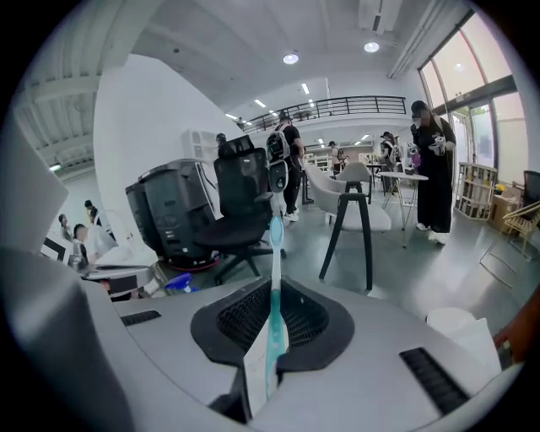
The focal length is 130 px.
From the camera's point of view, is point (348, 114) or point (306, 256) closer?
point (306, 256)

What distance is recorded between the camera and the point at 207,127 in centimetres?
235.6

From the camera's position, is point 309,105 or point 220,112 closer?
point 220,112

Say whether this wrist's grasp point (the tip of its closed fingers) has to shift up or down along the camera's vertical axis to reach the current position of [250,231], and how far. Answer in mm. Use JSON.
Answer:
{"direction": "down", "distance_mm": 48}

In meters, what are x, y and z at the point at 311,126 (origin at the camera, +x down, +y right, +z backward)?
(-3.633, 1.448, -4.528)

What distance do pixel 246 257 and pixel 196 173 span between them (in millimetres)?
921

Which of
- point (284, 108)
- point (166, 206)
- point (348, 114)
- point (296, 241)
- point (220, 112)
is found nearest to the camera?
point (166, 206)

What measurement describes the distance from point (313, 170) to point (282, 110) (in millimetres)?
5785

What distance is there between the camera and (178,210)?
0.932 m

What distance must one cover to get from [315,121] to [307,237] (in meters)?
5.130

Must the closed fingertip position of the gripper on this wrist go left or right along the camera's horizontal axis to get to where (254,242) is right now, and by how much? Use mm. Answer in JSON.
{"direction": "left", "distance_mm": 118}

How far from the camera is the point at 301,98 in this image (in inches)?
163.07

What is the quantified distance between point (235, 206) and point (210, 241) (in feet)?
1.478

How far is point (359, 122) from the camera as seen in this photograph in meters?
3.767

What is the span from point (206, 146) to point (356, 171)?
271.9 cm

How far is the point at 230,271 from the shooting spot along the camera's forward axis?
1.061 meters

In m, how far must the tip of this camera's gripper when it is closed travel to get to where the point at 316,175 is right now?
0.796

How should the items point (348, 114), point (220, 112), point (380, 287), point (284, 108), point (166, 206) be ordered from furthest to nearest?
point (284, 108) > point (348, 114) > point (220, 112) > point (166, 206) > point (380, 287)

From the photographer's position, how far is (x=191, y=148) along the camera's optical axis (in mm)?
1909

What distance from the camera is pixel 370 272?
24.41 inches

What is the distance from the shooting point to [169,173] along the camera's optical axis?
2.777 feet

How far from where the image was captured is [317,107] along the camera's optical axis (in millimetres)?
4205

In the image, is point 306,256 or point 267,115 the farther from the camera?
point 267,115

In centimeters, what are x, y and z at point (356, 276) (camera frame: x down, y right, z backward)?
(44.5, 58.4, -79.2)

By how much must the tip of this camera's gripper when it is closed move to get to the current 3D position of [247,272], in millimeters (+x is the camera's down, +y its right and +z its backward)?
(435, -240, -923)

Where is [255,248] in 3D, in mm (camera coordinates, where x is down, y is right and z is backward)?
(306, -195, -1147)

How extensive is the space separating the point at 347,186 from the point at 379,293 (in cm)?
80.3
